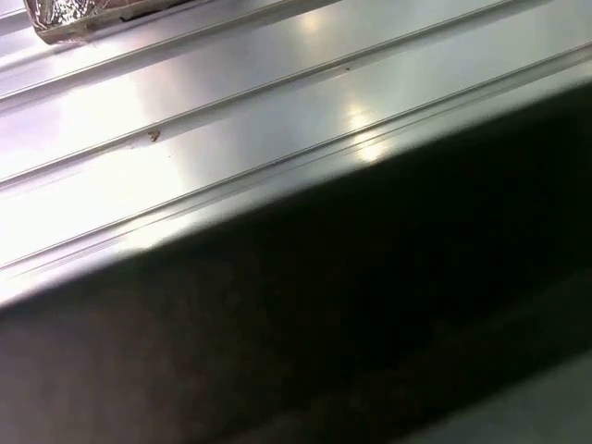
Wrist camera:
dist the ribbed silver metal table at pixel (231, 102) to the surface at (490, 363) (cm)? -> Approximately 18.1 centimetres
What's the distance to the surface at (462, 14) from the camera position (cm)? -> Approximately 19.2 centimetres
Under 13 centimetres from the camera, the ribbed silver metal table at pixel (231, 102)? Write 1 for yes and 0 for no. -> 0
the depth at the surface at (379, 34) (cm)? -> Approximately 19.1 centimetres
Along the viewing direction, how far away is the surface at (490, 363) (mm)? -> Approximately 172 millimetres
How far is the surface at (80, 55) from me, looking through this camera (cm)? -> Approximately 19.0 centimetres
